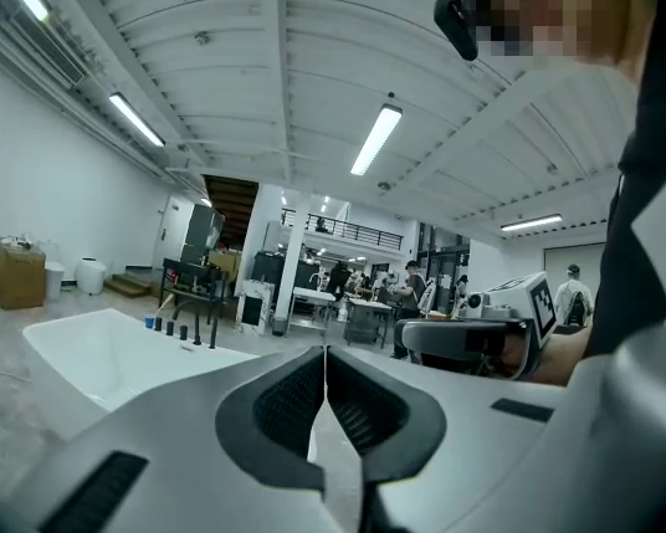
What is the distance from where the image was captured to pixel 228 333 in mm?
2490

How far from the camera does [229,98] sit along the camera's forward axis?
151.8 centimetres

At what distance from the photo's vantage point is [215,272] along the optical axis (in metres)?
2.596

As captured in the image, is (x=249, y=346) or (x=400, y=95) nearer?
(x=400, y=95)

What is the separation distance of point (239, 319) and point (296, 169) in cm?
278.6

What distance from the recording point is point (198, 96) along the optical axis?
141.0 cm

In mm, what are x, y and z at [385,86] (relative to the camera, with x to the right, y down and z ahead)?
(510, -1625, 1256)

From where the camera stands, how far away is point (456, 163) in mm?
2084

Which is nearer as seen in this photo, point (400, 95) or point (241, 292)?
point (400, 95)

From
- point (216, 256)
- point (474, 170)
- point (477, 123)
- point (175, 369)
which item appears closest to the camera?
point (175, 369)

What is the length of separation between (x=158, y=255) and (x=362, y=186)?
5331 mm

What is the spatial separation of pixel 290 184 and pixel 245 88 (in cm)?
194.4

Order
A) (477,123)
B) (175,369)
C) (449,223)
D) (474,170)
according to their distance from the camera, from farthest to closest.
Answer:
1. (449,223)
2. (474,170)
3. (477,123)
4. (175,369)

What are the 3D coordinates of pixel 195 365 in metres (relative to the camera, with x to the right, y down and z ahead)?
(-0.809, 0.614, 0.900)

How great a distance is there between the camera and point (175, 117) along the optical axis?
165.9 cm

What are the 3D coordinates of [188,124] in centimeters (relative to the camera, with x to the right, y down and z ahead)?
(-217.3, -212.6, 191.6)

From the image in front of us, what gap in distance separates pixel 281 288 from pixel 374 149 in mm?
2586

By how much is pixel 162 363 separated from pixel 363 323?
313.4 cm

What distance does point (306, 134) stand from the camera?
215.1 cm

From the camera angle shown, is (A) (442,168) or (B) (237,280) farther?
(B) (237,280)

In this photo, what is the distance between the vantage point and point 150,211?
10.583ft

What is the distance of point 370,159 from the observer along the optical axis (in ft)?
6.639

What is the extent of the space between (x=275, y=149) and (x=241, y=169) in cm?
129.9
